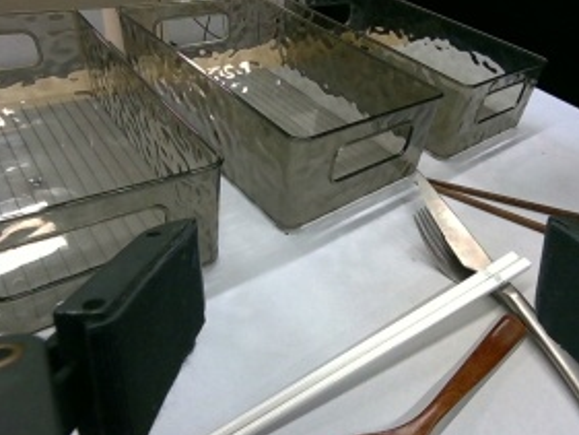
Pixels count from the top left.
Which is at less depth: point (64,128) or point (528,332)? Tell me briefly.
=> Looks like point (528,332).
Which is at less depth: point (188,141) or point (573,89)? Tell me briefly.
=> Looks like point (188,141).
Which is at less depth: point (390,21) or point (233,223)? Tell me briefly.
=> Looks like point (233,223).
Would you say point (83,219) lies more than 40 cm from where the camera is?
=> No.
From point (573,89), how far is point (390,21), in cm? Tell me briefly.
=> About 54.9 cm, straight-line.
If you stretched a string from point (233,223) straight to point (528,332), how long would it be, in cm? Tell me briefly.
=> Estimated: 20.4 cm.
